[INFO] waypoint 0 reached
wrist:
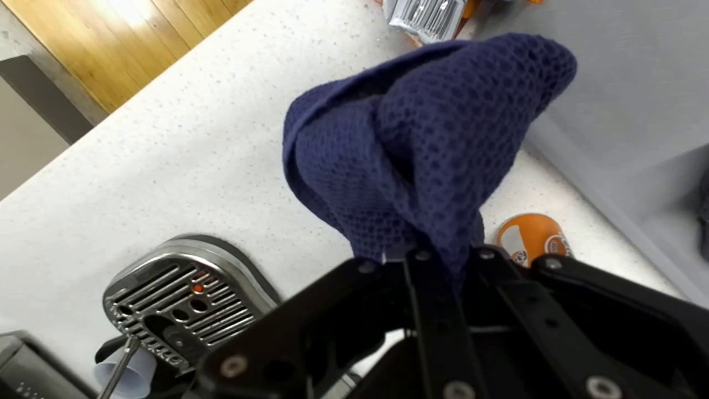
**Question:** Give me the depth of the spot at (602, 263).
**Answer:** 379 millimetres from the camera.

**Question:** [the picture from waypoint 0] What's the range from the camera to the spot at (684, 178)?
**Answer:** The spot at (684, 178) sits about 322 millimetres away.

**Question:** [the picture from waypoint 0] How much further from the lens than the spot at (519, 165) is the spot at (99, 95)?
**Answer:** 995 millimetres.

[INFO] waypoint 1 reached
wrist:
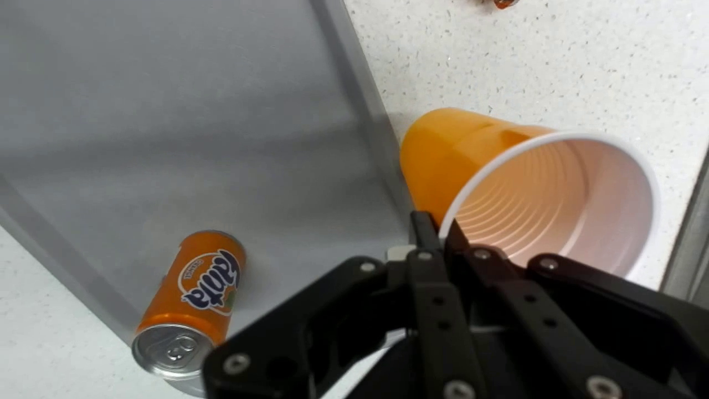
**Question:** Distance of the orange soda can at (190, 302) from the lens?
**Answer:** It's about 270 millimetres away.

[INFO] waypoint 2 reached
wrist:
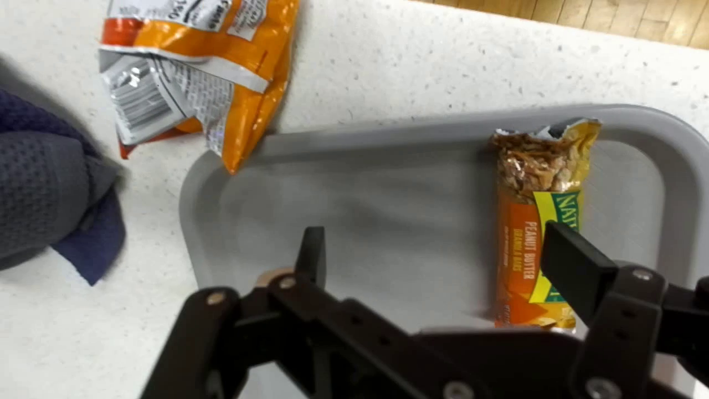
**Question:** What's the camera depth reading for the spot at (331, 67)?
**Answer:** Estimated at 229 millimetres.

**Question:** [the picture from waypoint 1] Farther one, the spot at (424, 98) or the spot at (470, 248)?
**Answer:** The spot at (424, 98) is farther.

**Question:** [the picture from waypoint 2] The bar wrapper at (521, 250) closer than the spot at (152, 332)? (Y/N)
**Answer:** Y

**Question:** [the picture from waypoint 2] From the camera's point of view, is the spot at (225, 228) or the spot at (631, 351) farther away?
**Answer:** The spot at (225, 228), by depth.

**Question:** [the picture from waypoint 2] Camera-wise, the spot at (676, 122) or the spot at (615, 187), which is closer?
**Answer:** The spot at (676, 122) is closer to the camera.

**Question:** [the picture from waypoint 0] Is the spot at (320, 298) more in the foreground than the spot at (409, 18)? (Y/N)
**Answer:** Y

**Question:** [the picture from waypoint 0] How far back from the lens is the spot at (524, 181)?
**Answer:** Approximately 345 millimetres.

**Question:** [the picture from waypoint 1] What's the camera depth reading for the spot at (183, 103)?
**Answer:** The camera is 289 millimetres from the spot at (183, 103).

